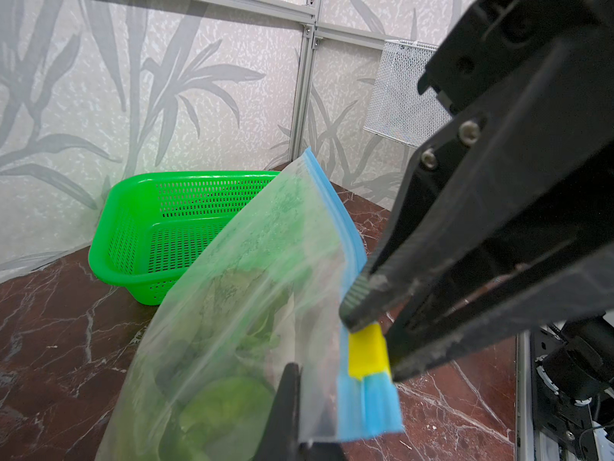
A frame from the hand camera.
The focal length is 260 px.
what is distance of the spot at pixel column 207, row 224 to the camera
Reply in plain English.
From where the picture was taken, the spot at pixel column 207, row 224 is about 22.1 in away.

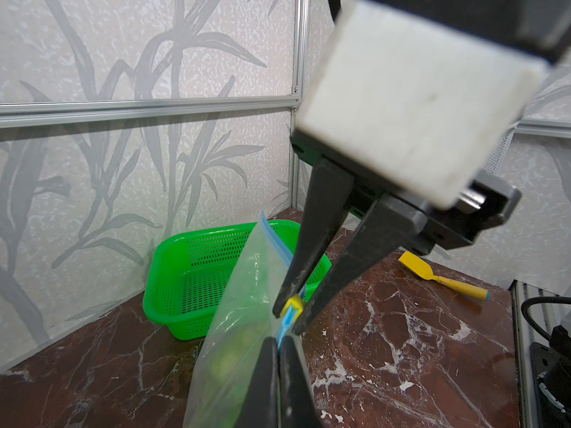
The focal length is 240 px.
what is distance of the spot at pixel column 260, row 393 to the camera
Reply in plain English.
From where the picture was taken, the spot at pixel column 260, row 393 is about 2.6 in away.

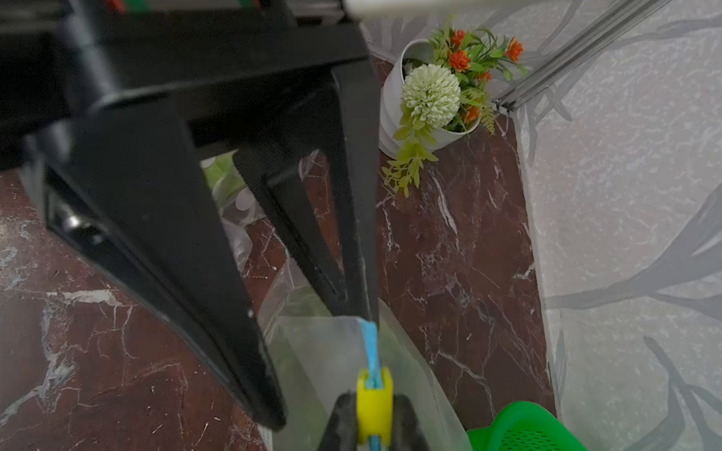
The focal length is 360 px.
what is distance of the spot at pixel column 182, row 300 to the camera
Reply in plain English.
From where the picture was taken, the spot at pixel column 182, row 300 is about 3.0 in away.

